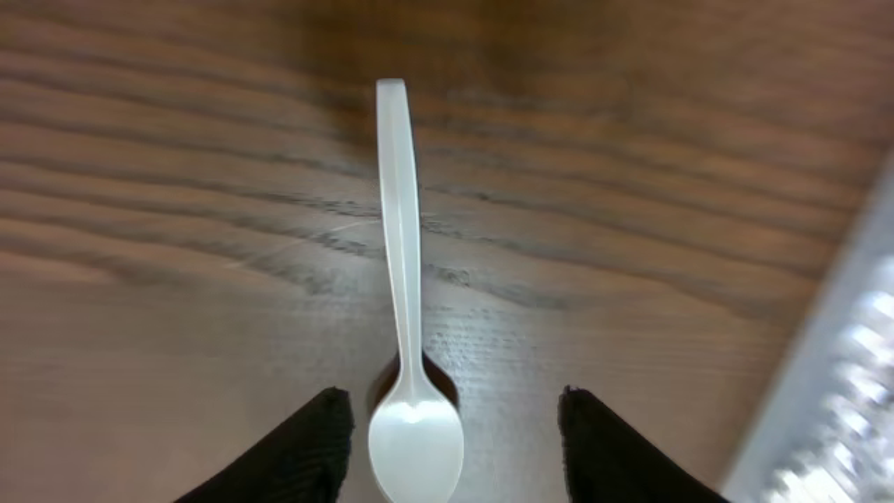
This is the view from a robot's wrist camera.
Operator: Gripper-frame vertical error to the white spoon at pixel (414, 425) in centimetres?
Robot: Down: 6.9 cm.
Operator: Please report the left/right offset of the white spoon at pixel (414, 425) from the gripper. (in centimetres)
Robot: Left: 1.4 cm.
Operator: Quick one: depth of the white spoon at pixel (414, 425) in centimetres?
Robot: About 18.1 cm.
